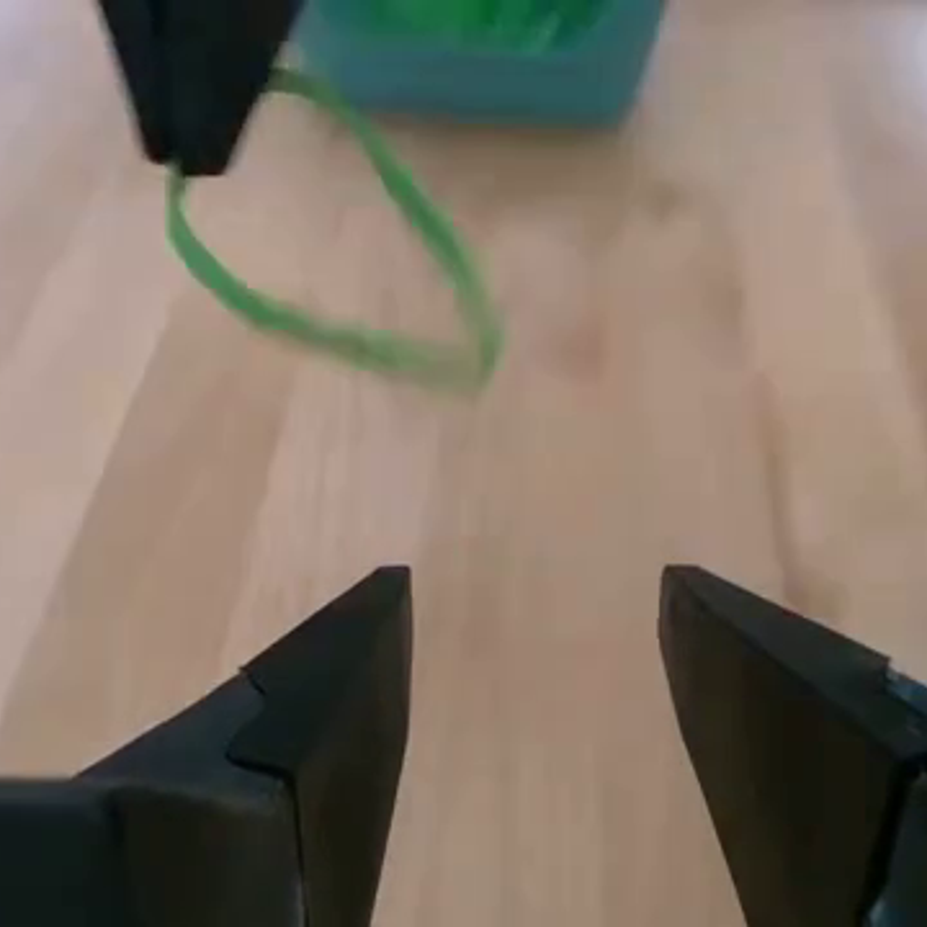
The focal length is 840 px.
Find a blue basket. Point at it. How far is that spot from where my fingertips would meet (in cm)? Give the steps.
Where the fingertips would meet: at (537, 618), depth ≈ 11.0 cm
Blue basket: at (570, 86), depth ≈ 30.8 cm
Ahead = object depth − fingertip depth = 30.8 − 11.0 = 19.8 cm
Right of the fingertips ≈ 3.1 cm
Down from the fingertips ≈ -16.2 cm
Total distance = √(ahead² + right² + down²) = √(19.8² + 3.1² + (-16.2)²) = 25.8 cm
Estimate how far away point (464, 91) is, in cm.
31.6
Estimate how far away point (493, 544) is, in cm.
22.1
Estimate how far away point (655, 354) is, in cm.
26.1
